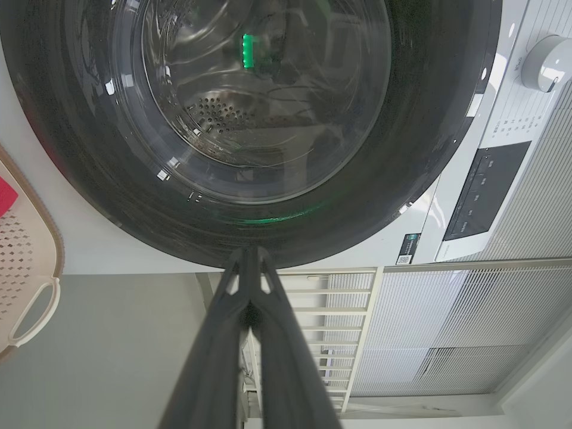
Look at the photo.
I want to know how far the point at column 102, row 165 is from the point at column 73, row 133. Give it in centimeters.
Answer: 4.7 centimeters
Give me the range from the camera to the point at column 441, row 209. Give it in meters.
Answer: 0.451 meters
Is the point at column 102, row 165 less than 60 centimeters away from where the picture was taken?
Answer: Yep
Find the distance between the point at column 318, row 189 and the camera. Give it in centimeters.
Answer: 38.8 centimeters
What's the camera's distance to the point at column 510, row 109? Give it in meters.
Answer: 0.371 meters
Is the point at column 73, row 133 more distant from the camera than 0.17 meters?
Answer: Yep
